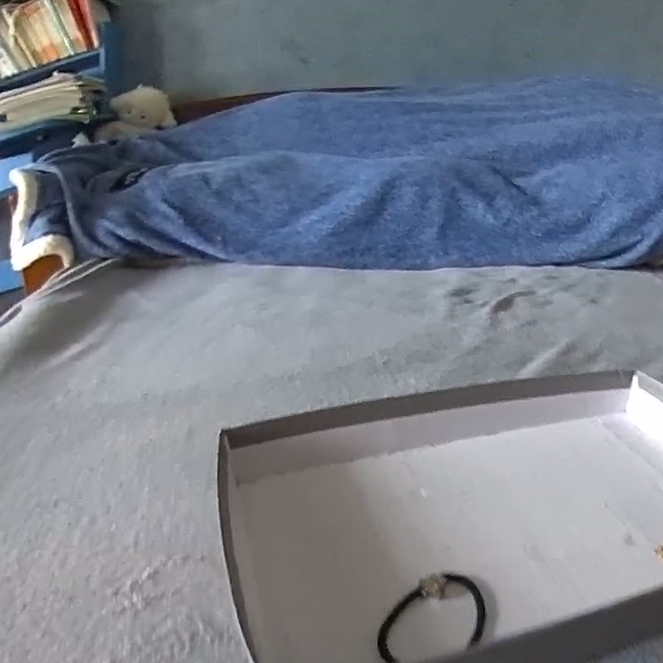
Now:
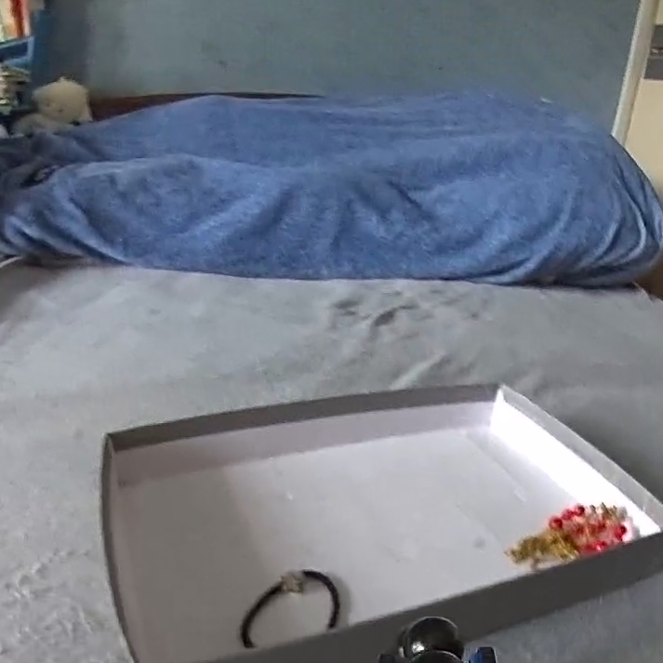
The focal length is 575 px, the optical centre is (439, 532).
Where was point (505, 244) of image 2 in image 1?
[615, 227]
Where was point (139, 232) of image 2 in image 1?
[238, 229]
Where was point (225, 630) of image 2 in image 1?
[362, 641]
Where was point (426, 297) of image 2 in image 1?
[541, 283]
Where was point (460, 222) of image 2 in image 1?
[568, 206]
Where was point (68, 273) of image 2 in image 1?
[167, 273]
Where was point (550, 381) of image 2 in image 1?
out of view
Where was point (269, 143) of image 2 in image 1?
[363, 136]
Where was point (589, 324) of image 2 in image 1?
out of view
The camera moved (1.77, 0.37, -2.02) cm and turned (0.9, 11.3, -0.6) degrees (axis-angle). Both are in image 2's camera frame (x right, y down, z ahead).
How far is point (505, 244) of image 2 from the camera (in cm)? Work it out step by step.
Match in image 1: (615, 227)
Lens distortion: too large to triangulate
Depth ≈ 91.9 cm
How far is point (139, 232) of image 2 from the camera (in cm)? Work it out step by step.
Match in image 1: (238, 229)
Lens distortion: too large to triangulate
Depth ≈ 74.9 cm
